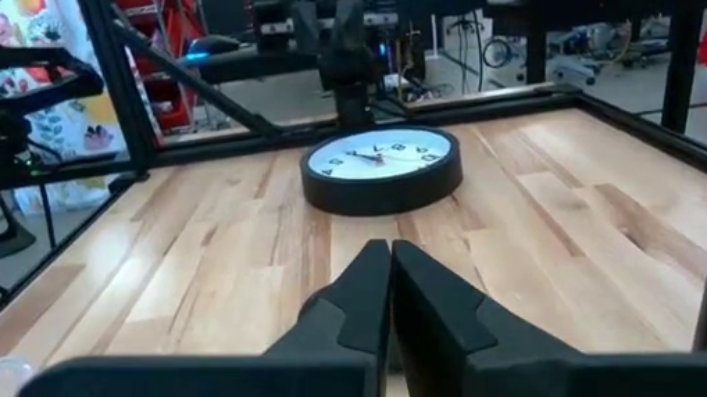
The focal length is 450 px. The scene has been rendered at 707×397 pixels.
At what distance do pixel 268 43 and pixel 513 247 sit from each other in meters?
0.397

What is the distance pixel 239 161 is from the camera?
73.3 centimetres

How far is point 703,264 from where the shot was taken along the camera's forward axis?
354 mm

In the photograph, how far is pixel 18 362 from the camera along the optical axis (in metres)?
0.362

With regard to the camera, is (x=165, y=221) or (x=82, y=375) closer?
(x=82, y=375)

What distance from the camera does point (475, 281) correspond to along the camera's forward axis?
0.377 m

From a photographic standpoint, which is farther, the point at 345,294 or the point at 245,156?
the point at 245,156

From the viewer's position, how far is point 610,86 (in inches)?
122.29

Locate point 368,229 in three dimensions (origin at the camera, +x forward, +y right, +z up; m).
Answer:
(0.479, 0.016, -0.033)

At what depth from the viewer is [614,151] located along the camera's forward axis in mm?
561

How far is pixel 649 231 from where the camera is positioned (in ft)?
1.307

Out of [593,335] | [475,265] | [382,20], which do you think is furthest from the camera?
[382,20]

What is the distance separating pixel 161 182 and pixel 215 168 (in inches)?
3.34

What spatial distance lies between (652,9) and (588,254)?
1324 mm

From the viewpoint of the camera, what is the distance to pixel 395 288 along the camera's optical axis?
92 mm

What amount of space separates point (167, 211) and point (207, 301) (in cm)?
23.9

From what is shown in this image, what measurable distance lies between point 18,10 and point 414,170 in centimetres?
263.8

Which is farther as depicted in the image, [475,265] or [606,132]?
[606,132]

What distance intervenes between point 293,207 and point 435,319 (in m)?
0.488

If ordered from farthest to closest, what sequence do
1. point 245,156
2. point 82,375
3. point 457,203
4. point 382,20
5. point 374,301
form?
point 245,156 > point 382,20 > point 457,203 > point 374,301 > point 82,375

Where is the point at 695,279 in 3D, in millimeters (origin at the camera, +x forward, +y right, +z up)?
(336, 253, -60)

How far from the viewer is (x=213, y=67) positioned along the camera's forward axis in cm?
103.3

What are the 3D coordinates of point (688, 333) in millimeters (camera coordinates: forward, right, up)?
(296, 217, -88)
